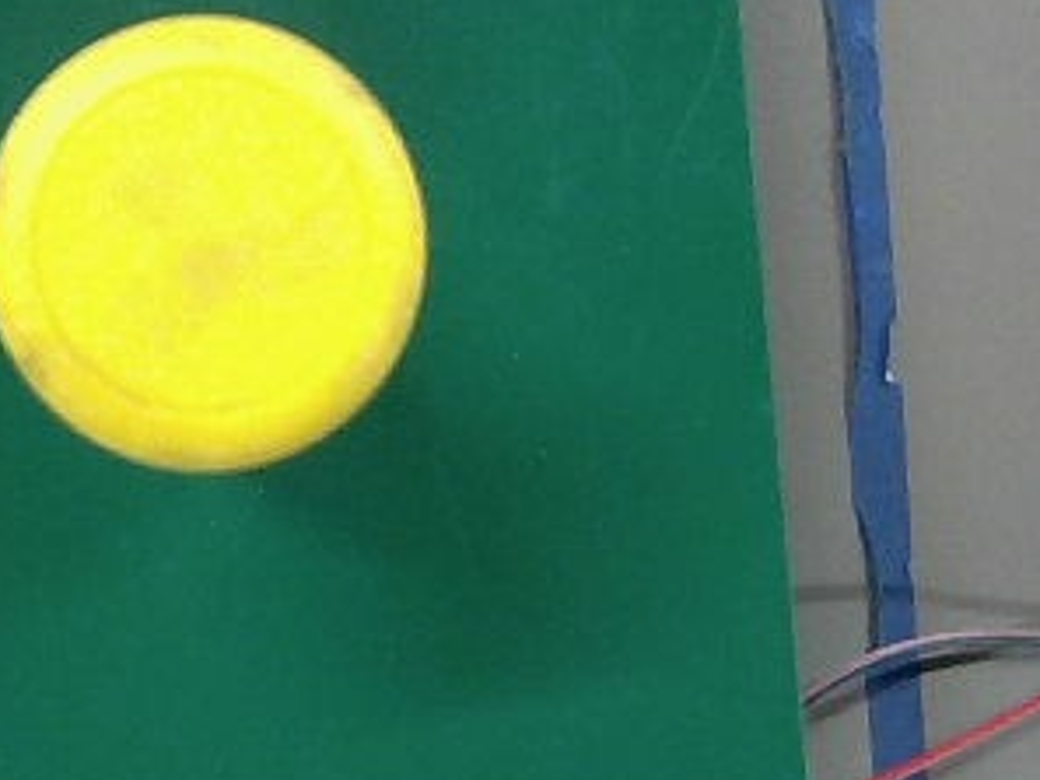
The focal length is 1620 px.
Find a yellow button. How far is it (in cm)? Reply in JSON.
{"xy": [204, 211], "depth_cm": 15.7}
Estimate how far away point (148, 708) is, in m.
0.215
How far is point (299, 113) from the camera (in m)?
0.156
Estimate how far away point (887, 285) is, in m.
0.281
